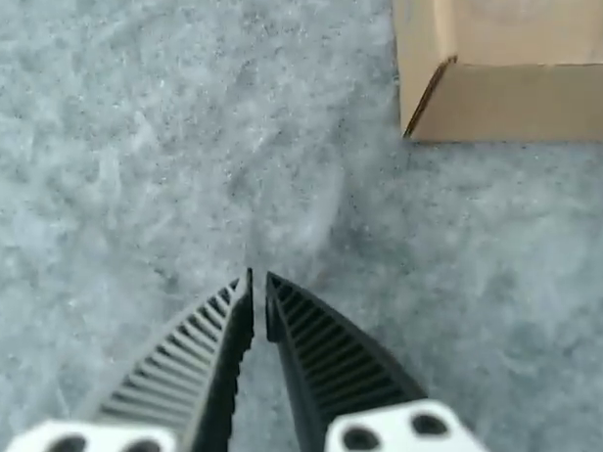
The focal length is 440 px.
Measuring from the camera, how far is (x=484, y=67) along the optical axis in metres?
0.116

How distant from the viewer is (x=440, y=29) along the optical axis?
11.6 centimetres

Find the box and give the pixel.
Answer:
[498, 96]

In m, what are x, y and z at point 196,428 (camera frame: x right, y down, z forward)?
(-0.019, 0.036, 0.078)

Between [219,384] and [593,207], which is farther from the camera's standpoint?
[593,207]

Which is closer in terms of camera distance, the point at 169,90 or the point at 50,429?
the point at 50,429

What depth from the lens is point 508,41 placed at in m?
0.163

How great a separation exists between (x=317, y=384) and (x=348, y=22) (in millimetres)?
139

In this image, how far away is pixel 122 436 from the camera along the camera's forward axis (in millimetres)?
70

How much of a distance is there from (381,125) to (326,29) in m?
0.045

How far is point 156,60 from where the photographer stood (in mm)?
173

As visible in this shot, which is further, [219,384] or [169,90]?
[169,90]

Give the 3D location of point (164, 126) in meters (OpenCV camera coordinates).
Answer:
(-0.051, -0.037, 0.165)

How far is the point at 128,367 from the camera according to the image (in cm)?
9.2

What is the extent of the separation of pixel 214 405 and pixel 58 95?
0.471ft

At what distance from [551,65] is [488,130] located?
0.118ft

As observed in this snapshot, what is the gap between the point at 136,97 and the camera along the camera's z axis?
16.9cm

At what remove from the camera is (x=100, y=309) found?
0.150 metres
